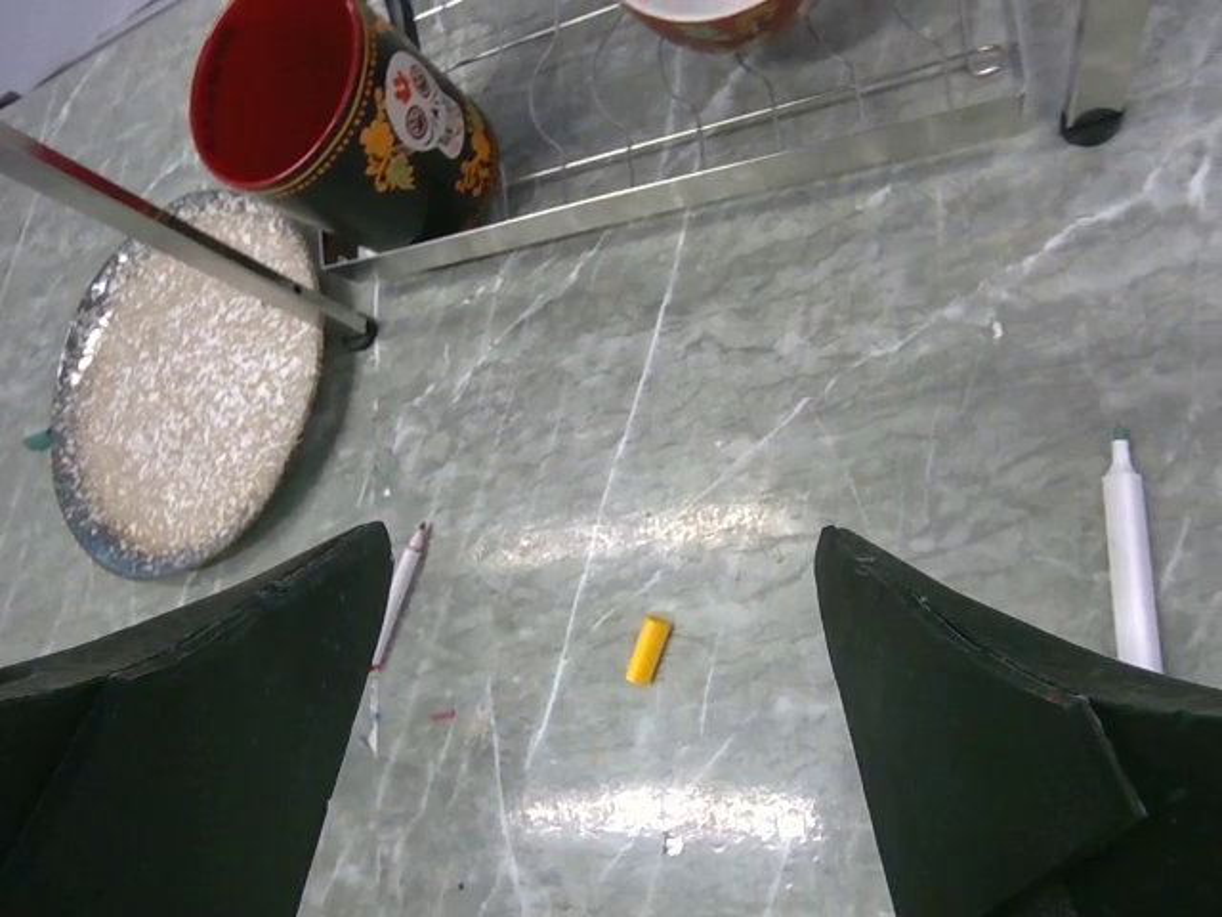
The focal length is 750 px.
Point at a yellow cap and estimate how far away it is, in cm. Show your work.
Position in the image: (652, 652)
Opposite edges: (636, 685), (661, 615)
Span in the image = sqrt((661 - 636)**2 + (685 - 615)**2) = 74 px
Real span ~ 3.4 cm
Distance = focal length * real span / span in the image = 750 * 3.4 / 74 = 34.5 cm
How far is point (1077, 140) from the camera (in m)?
0.313
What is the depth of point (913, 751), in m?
0.100
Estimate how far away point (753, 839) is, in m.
0.320
